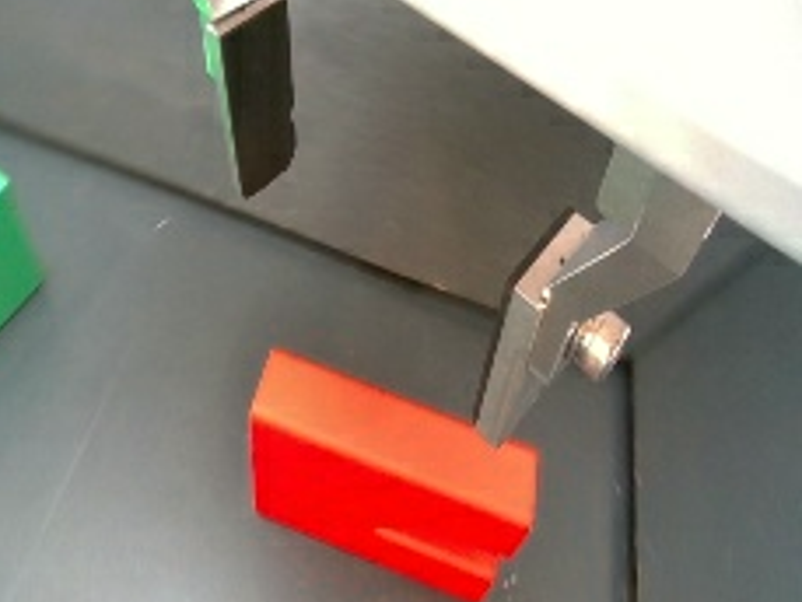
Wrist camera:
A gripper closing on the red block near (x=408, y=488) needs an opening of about 0.06 m.
